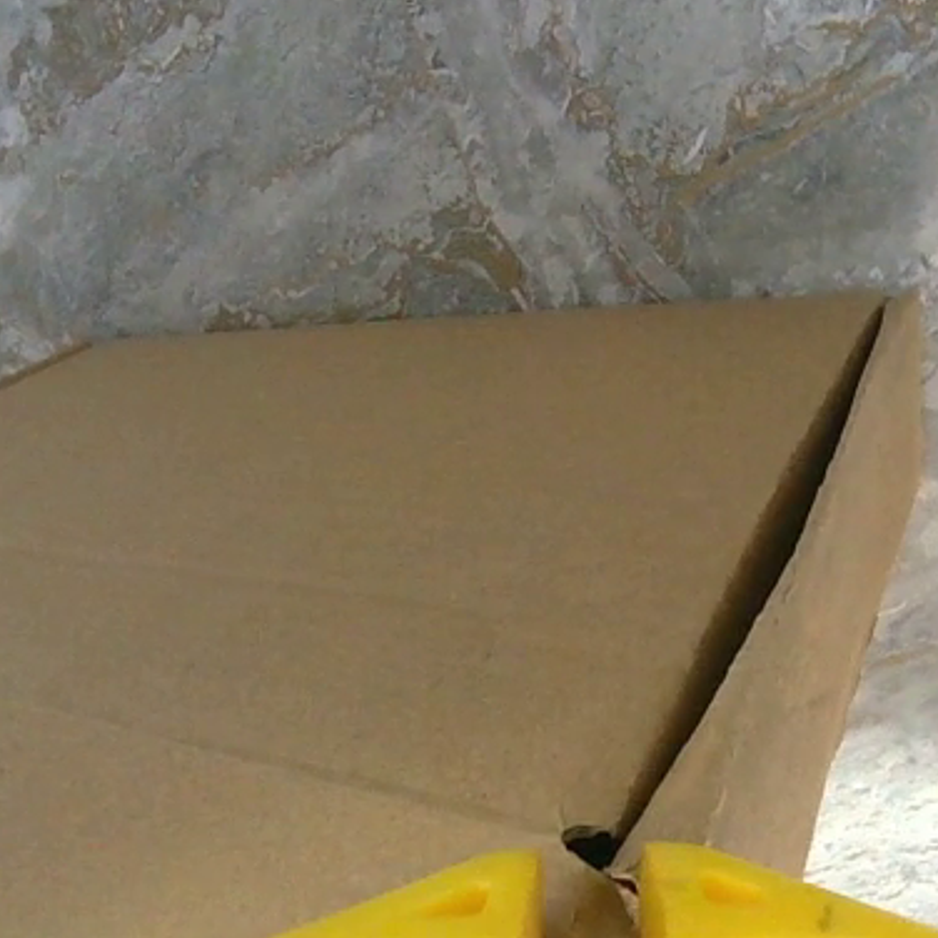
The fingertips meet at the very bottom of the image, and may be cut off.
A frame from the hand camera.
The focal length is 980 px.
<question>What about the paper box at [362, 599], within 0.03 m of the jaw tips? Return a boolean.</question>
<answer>false</answer>
